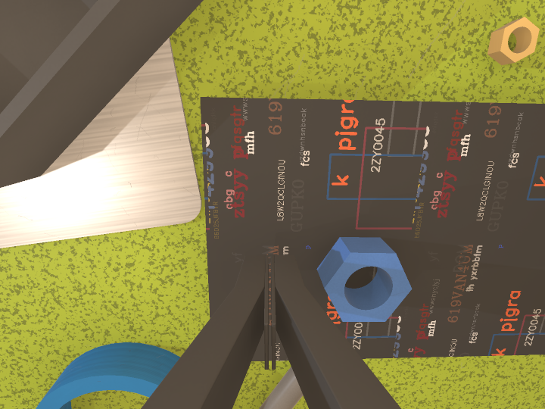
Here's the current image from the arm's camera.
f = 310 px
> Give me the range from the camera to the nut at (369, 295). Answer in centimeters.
14.1
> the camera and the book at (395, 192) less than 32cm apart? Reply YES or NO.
YES
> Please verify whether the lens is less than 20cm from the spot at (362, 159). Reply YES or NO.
YES
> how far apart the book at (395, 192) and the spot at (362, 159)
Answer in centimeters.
2.1
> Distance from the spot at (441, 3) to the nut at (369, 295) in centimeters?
13.6
